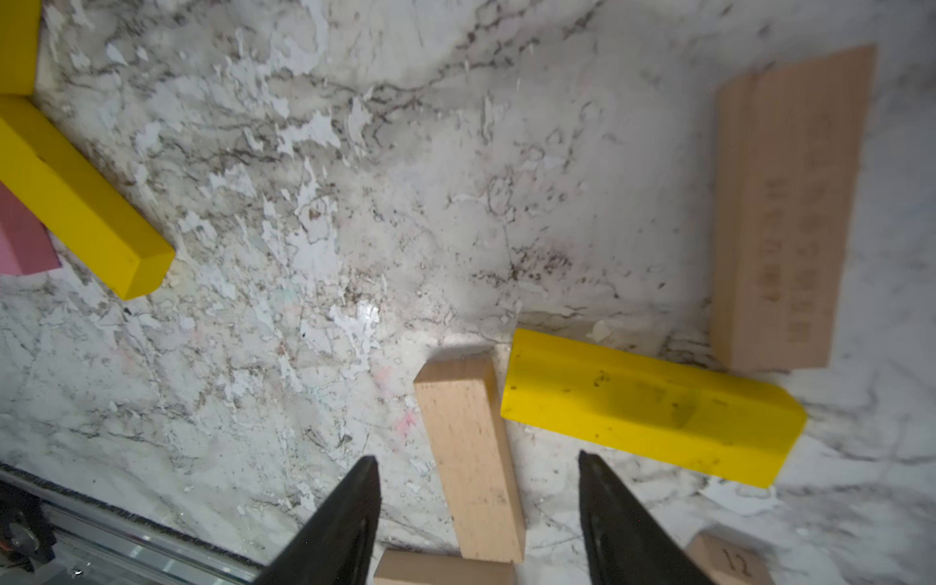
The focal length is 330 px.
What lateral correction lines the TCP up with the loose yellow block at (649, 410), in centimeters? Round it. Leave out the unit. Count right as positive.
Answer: +6
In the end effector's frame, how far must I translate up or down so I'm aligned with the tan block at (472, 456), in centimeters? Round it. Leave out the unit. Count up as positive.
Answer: -3
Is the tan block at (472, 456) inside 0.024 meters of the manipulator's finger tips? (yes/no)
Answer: no
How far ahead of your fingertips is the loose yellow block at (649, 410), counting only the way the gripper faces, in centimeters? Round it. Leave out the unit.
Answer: 2
